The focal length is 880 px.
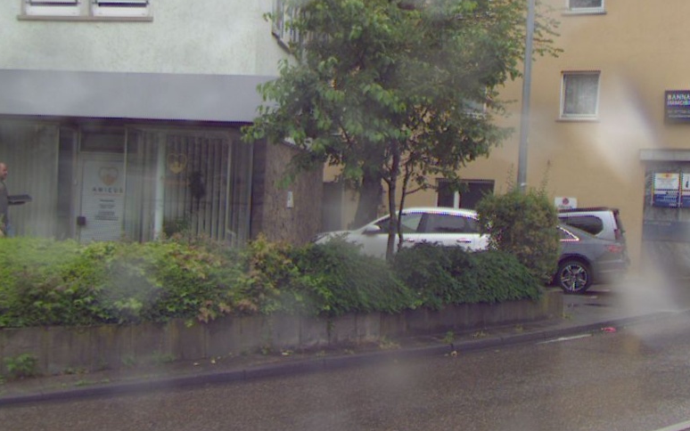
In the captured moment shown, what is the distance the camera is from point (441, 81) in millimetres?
11584

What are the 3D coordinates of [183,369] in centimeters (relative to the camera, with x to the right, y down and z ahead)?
(-161, 147, 869)

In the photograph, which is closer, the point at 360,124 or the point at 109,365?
the point at 109,365

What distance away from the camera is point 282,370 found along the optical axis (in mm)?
9427

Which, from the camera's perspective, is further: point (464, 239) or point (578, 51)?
point (578, 51)

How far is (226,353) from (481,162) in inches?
681

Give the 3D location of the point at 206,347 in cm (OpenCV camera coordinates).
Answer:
(-143, 130, 895)

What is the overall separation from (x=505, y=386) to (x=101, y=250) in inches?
245

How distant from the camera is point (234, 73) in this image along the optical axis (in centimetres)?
1284

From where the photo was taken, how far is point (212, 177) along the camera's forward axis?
15162 mm

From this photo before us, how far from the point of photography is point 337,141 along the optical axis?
10.6 meters

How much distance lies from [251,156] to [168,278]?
667cm

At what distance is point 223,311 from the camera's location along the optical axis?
359 inches

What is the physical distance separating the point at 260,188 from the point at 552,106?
39.1 feet

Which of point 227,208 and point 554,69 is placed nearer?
point 227,208

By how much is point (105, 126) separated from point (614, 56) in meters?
13.8

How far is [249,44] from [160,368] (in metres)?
6.53

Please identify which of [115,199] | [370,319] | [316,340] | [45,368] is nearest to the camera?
[45,368]

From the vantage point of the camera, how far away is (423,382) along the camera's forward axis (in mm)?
10952

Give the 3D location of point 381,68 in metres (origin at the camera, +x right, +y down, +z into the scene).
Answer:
(0.46, -1.79, 11.12)

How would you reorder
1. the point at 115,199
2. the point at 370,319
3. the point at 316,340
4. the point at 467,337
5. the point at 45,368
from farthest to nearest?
the point at 115,199
the point at 467,337
the point at 370,319
the point at 316,340
the point at 45,368

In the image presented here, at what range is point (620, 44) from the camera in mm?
23963

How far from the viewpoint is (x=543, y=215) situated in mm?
13132
